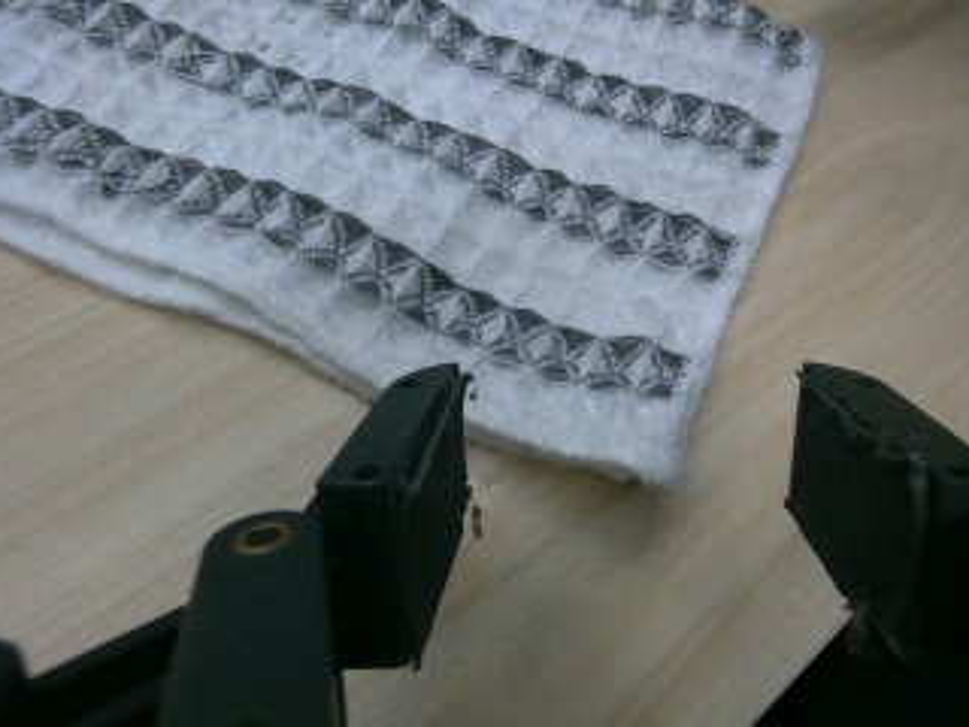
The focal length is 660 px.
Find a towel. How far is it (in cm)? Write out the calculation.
Location: (395, 168)
Edges: (7, 242), (758, 242)
Apparent size = 758 - 7 = 751 px
True size ~ 15.4 cm
Distance = focal length * true size / apparent size = 660 * 15.4 / 751 = 13.5 cm
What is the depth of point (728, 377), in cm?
13.5
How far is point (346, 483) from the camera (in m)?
0.065
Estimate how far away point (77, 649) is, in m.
0.098
